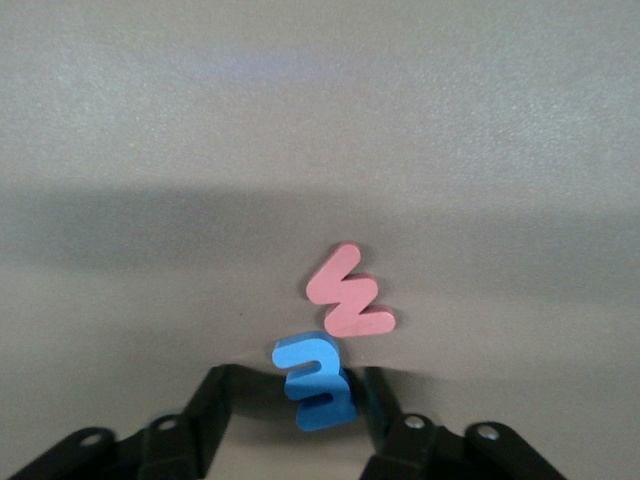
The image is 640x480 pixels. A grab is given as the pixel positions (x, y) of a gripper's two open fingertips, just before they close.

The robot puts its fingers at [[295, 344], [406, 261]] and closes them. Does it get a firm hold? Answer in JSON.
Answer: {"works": false, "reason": "finger_hits_object"}

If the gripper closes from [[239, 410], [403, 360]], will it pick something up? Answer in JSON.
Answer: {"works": true}

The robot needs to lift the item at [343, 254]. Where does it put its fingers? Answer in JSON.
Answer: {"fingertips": [[253, 381], [414, 296]]}

